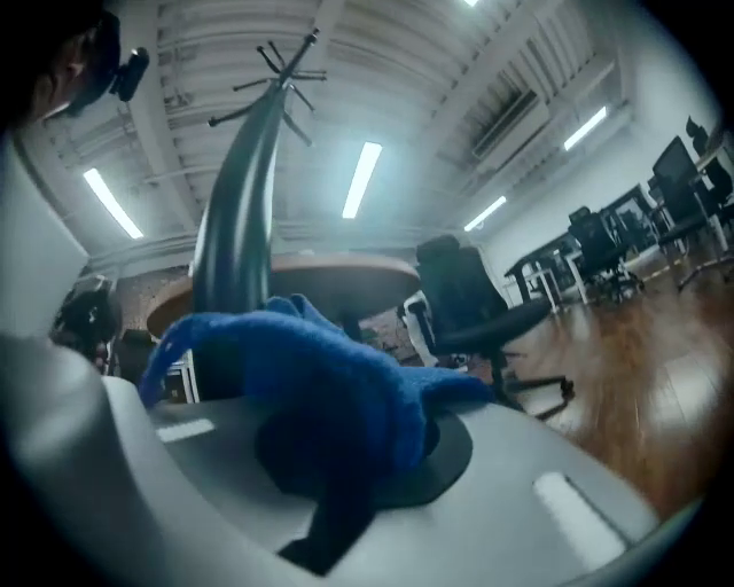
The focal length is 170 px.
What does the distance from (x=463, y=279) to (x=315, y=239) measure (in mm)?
2793

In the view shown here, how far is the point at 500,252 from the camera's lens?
14.131 ft

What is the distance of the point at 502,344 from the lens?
53.8cm

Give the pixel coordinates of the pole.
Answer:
(235, 252)

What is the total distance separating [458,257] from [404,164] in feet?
7.191

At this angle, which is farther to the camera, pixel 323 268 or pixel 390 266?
pixel 390 266

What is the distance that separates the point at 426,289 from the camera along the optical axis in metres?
1.212

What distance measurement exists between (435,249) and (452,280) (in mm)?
320

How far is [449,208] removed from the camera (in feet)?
11.747

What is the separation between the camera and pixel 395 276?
0.400 m

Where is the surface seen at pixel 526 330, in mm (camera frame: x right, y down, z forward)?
(581, 154, 505)

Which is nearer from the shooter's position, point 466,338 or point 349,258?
point 349,258

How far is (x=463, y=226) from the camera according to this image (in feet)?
14.668

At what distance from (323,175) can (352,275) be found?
106.37 inches

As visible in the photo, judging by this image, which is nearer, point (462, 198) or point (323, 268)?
point (323, 268)

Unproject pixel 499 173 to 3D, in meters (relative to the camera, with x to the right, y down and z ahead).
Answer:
(2.518, -2.260, 2.534)

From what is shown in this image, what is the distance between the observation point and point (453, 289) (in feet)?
3.623

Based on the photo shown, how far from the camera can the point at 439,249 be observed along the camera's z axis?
1.304 m

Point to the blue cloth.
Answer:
(333,378)
